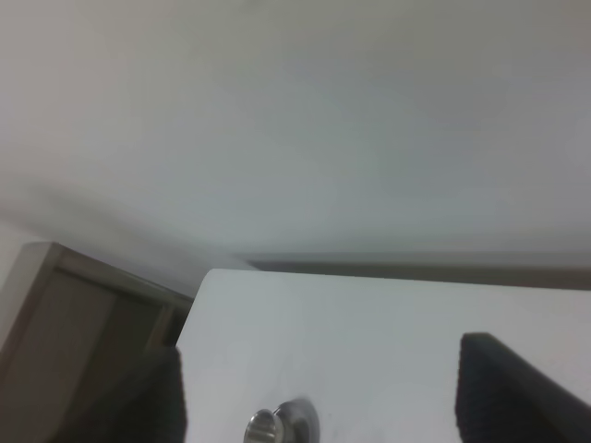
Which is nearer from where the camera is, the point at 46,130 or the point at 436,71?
the point at 436,71

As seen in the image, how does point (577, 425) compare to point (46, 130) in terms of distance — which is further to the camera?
point (46, 130)

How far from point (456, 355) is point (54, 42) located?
43.1cm

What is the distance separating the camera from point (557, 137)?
36.1 centimetres

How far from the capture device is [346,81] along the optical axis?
0.370 metres

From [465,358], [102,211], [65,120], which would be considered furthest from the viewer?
[102,211]

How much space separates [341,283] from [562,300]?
0.926ft

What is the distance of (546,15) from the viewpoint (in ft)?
0.875

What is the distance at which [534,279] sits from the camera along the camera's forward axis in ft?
2.015

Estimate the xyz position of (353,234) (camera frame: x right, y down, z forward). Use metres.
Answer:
(0.071, 0.012, 0.670)

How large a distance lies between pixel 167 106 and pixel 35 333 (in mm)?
1614

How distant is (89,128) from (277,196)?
0.717ft

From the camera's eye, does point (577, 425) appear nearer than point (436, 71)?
Yes

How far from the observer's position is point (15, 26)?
435 mm

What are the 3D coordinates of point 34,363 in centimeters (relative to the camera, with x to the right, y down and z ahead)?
(-86.3, 46.1, 186.9)

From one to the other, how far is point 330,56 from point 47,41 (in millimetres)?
241

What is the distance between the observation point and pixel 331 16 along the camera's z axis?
12.30 inches

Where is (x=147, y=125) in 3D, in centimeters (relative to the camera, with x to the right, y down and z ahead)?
(-14.4, -9.8, 54.7)

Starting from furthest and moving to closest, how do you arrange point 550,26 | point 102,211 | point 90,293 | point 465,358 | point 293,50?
point 90,293 > point 102,211 > point 293,50 > point 550,26 > point 465,358

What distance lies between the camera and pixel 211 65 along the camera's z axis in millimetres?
401

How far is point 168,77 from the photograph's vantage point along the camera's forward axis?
17.27 inches

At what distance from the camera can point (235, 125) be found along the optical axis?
48.5 centimetres

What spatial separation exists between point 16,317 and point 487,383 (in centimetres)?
195.1
